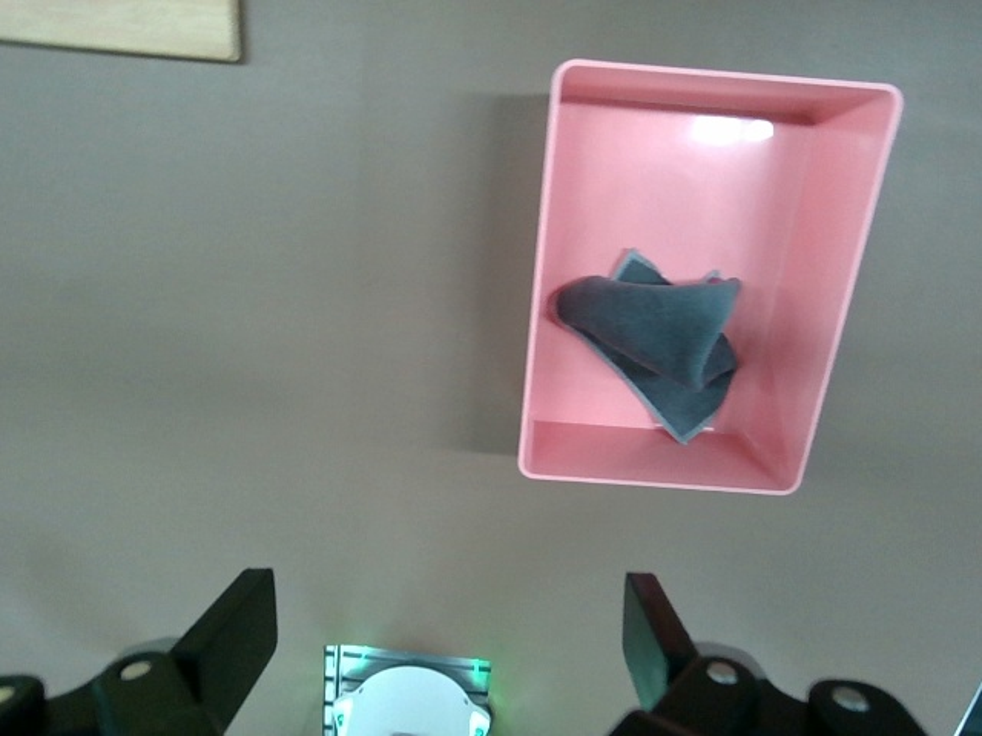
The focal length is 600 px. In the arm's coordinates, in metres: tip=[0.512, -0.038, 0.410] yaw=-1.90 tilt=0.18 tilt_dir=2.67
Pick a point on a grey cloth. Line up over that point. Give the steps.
Grey cloth: pixel (655, 330)
Spot straight below the gripper: (489, 305)
Gap right in the image ≈ 0.140 m
Gap up in the image ≈ -0.010 m
Image right, in the arm's axes = (cos(yaw), sin(yaw)) = (cos(-1.90), sin(-1.90)) = (-0.323, -0.946)
Image up, in the arm's axes = (-sin(yaw), cos(yaw)) = (0.946, -0.323)
Move = gap right × image right + gap up × image up = 0.140 × (-0.323, -0.946) + (-0.010) × (0.946, -0.323) = (-0.055, -0.129) m
New position = tip + move = (0.512, -0.038) + (-0.055, -0.129) = (0.457, -0.167) m
Length of the move = √((-0.055)² + (-0.129)²) = 0.140 m
Lined up already (within 0.02 m)? 0.140 ≥ 0.02, so no
